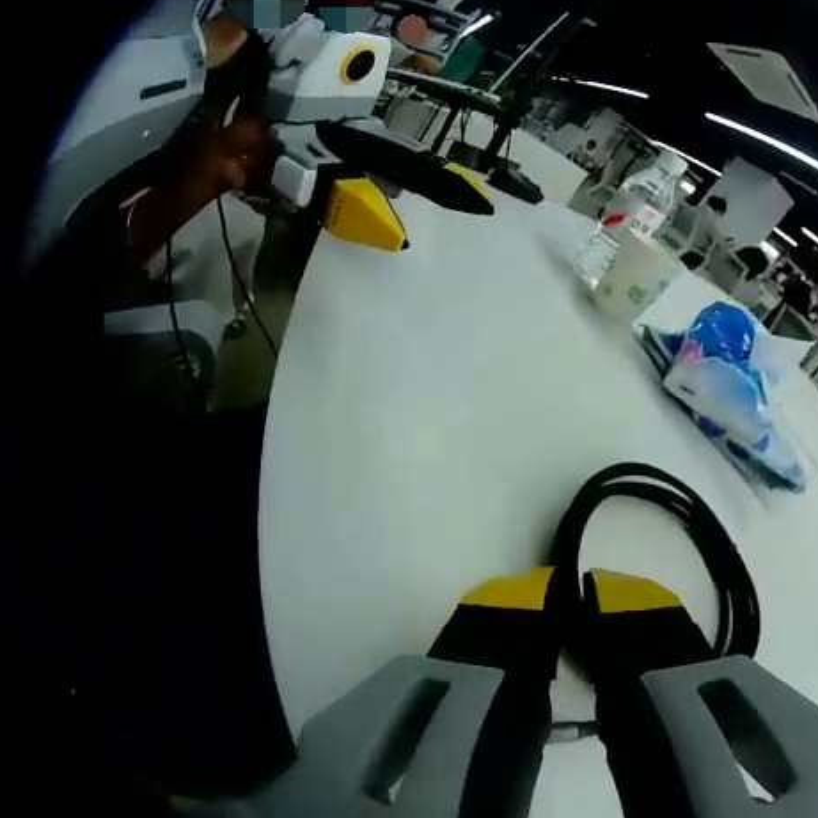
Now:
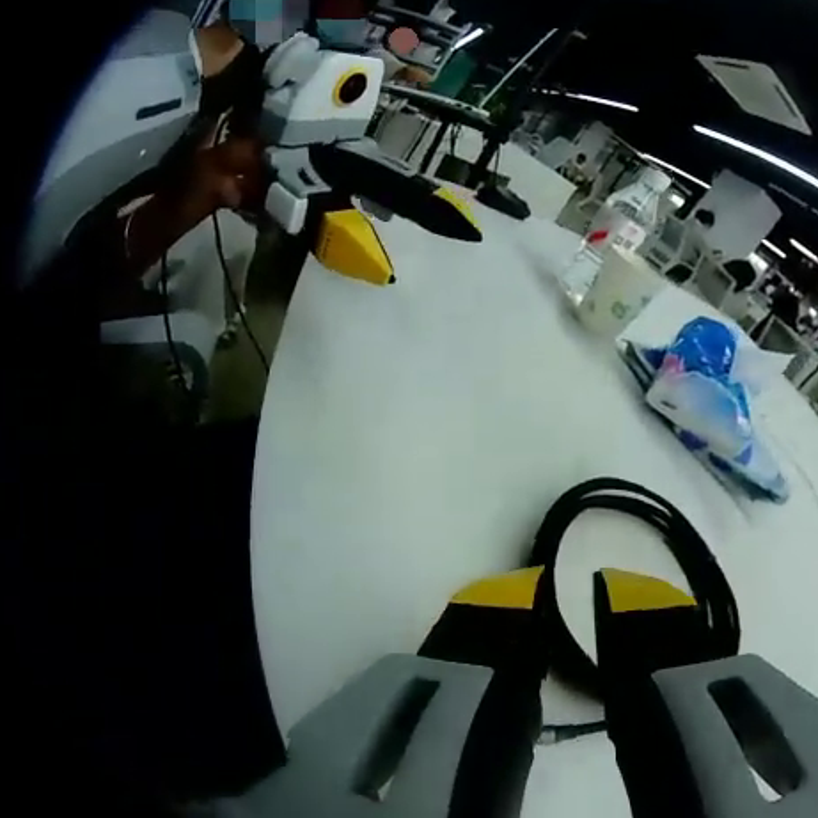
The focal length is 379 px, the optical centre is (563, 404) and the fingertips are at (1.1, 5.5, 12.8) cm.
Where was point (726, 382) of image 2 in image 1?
[746, 368]
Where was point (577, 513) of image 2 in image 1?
[600, 500]
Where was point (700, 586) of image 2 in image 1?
[721, 577]
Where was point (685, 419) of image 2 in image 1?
[703, 405]
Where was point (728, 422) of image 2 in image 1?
[747, 409]
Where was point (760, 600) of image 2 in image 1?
[778, 591]
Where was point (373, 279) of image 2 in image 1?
[385, 245]
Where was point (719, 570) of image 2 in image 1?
[740, 560]
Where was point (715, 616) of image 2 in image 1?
[736, 608]
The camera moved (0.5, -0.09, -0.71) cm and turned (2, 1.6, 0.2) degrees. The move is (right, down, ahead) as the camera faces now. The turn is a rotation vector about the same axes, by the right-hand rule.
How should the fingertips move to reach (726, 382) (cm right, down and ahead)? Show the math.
Match in image 1: (746, 368)
Lens distortion: too large to triangulate
Depth by eye ~ 30.0 cm
Right of the camera ~ 13.8 cm
Down from the camera ~ -1.9 cm
From the fingertips = (right, down, depth) - fingertips = (13.8, -1.9, 30.0) - (1.1, 5.5, 12.8) = (12.7, -7.4, 17.2) cm
If I closed now, would that point be between the fingertips? no
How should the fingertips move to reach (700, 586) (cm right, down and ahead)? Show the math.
Match in image 1: (721, 577)
Lens distortion: too large to triangulate
Depth by eye ~ 19.5 cm
Right of the camera ~ 8.1 cm
Down from the camera ~ 10.8 cm
From the fingertips = (right, down, depth) - fingertips = (8.1, 10.8, 19.5) - (1.1, 5.5, 12.8) = (7.0, 5.3, 6.7) cm
If I closed now, would that point be between the fingertips? no
